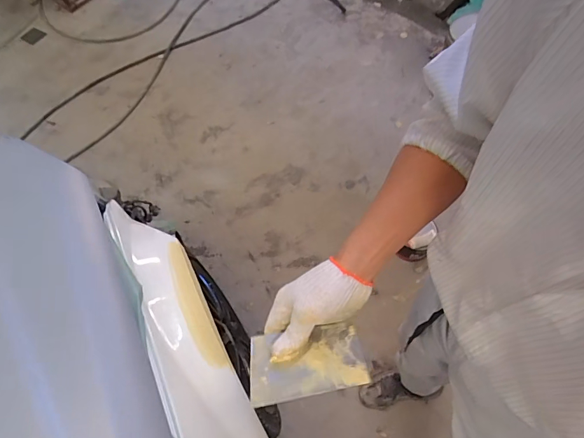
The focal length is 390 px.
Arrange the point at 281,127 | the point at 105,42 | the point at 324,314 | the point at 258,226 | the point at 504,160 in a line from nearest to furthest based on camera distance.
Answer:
the point at 504,160, the point at 324,314, the point at 258,226, the point at 281,127, the point at 105,42

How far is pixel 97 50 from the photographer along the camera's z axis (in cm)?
227.3

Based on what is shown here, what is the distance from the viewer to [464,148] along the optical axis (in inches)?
16.50

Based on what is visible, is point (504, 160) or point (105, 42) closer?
point (504, 160)

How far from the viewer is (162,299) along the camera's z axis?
1228 mm

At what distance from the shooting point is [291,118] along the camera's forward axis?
191.1cm

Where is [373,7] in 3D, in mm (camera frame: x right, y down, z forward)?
(471, -1224, 2257)

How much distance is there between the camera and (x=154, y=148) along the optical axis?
6.401 feet

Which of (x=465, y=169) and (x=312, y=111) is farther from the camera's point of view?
(x=312, y=111)

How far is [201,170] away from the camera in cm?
179.6

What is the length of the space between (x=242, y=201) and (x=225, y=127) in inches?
17.99

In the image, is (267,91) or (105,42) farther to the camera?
(105,42)

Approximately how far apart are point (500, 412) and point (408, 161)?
38.2 centimetres

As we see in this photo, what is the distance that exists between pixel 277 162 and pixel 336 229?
43.9 cm

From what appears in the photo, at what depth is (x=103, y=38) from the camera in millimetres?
2269

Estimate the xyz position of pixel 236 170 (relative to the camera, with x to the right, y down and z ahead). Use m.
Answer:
(-0.259, -0.223, 1.802)

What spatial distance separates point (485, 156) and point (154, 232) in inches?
34.12

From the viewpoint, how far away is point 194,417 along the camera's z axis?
69.9 cm

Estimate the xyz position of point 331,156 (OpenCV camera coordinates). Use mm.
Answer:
(184, -289, 1784)

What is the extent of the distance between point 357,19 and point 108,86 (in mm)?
1442

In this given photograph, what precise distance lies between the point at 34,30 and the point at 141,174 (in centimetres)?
128.7

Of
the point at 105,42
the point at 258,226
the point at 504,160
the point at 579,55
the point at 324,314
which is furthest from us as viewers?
the point at 105,42

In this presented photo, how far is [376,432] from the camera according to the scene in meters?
1.27
